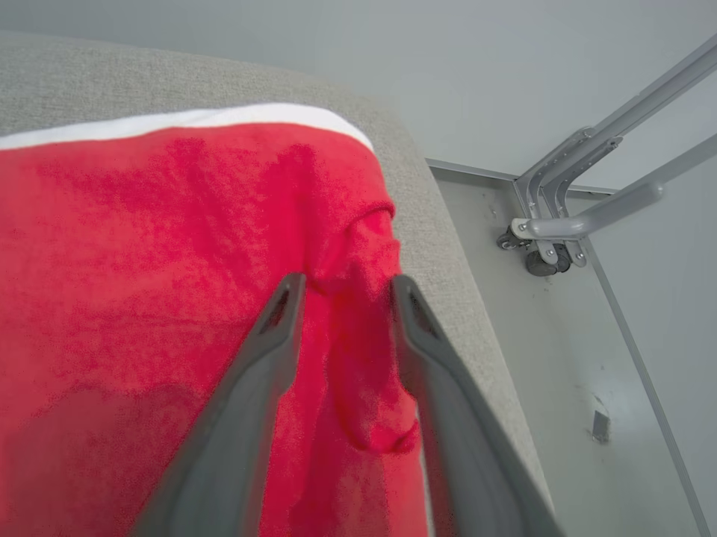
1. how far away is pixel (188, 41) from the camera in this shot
It's 43.3 centimeters away.
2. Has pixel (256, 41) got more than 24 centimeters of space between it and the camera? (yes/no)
Yes.
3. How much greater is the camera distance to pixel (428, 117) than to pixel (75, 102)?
Just about 45.6 centimeters.
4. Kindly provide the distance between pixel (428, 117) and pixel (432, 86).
Roughly 6.5 centimeters.
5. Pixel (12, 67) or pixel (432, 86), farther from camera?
Pixel (432, 86) is farther.
